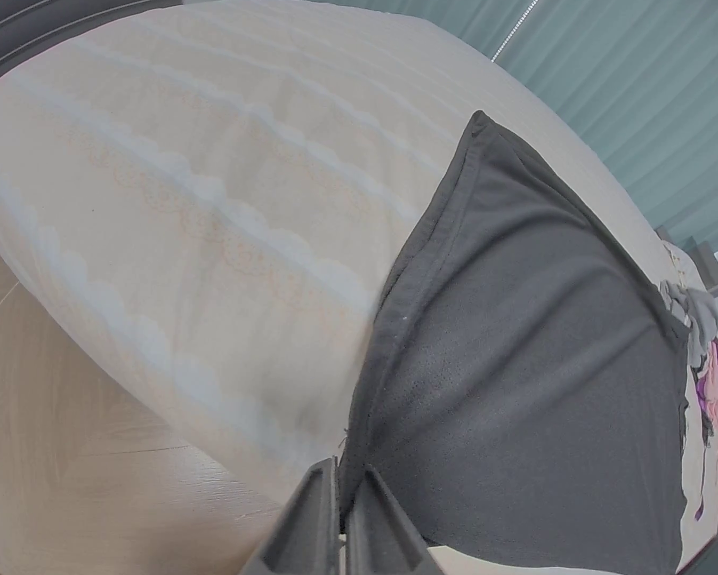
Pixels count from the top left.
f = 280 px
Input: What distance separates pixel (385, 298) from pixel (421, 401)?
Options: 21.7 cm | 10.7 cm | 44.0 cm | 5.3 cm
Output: 5.3 cm
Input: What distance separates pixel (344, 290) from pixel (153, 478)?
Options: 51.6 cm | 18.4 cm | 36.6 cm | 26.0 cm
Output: 51.6 cm
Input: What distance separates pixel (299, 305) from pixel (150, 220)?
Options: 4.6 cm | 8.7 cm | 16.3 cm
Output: 8.7 cm
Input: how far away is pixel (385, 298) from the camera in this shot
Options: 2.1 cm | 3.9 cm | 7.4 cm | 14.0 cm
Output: 14.0 cm
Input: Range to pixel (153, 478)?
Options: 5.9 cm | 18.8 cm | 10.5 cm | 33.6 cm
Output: 33.6 cm
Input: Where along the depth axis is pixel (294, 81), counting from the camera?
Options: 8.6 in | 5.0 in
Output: 8.6 in
